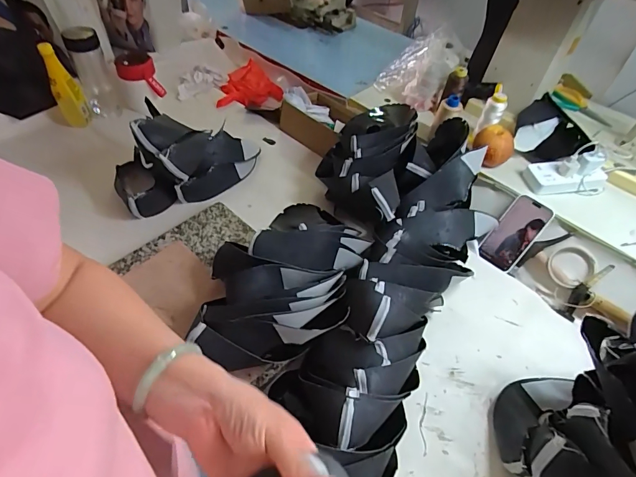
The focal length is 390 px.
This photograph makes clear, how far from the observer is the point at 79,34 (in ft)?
3.090

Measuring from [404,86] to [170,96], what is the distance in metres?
0.663

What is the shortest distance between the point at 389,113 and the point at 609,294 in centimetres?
62.2

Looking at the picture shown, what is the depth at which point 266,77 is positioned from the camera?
1237mm

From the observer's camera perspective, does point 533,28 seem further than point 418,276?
Yes

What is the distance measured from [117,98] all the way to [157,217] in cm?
44.9

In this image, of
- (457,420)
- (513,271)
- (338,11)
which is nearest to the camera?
(457,420)

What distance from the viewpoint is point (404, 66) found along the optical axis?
108.7 cm

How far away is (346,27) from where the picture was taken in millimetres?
1433

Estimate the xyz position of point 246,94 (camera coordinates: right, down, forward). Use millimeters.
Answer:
(-217, -434, 1179)

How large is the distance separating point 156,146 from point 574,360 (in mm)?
875

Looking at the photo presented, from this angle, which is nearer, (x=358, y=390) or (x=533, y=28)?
(x=358, y=390)

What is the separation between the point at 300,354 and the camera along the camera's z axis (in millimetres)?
601

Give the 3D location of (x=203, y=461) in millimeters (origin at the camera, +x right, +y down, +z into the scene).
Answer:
(-88, 172, 301)

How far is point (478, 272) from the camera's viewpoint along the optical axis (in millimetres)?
812

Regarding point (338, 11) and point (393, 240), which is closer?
point (393, 240)

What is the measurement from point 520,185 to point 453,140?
181 millimetres

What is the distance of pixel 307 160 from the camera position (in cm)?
101.6

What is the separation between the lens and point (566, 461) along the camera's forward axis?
0.499 m

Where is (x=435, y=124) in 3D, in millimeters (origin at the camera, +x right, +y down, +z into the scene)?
(275, -267, 919)

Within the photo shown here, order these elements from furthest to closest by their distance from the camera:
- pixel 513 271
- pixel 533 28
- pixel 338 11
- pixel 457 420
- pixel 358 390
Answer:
1. pixel 338 11
2. pixel 533 28
3. pixel 513 271
4. pixel 457 420
5. pixel 358 390

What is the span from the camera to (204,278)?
742 mm

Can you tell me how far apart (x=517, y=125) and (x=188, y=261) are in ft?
2.724
